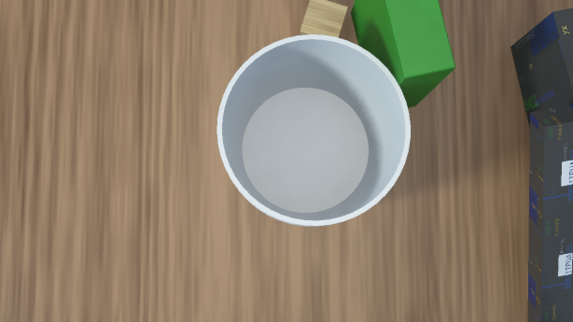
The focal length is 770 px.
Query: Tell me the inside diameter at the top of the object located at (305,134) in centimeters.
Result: 12cm.
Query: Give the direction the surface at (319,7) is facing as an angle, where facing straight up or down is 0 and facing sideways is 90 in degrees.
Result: 0 deg.
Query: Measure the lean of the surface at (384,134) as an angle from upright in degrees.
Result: 7 deg.
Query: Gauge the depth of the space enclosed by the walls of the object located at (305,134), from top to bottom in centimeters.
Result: 10cm.
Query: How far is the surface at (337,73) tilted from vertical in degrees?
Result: 7 deg.
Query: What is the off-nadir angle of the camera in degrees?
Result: 7 deg.
